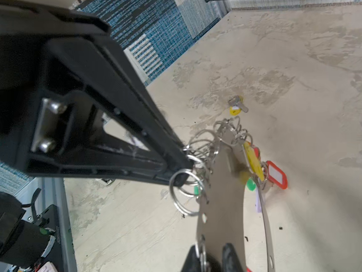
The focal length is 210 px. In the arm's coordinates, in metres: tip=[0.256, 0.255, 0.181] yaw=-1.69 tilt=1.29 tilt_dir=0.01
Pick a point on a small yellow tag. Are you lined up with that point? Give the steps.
Small yellow tag: at (234, 109)
Where the gripper would land if it went straight down: (210, 258)
Offset right in the image ≈ -0.017 m (measured in the arm's xy plane; from this camera angle, the point appears right of the landing spot)
Offset up in the image ≈ 0.293 m
Image right, in the arm's axes = (cos(yaw), sin(yaw)) = (cos(-1.69), sin(-1.69)) = (-0.119, -0.993)
Image up, in the arm's axes = (-sin(yaw), cos(yaw)) = (0.993, -0.119)
Move = offset right * image right + offset up * image up = -0.017 * (-0.119, -0.993) + 0.293 * (0.993, -0.119) = (0.293, -0.018) m
Target = tip + move = (0.256, 0.255) + (0.293, -0.018) = (0.549, 0.237) m
Length of the move = sqrt(0.293^2 + (-0.018)^2) = 0.294 m
Lined up (within 0.02 m)? 0.294 >= 0.02, so no
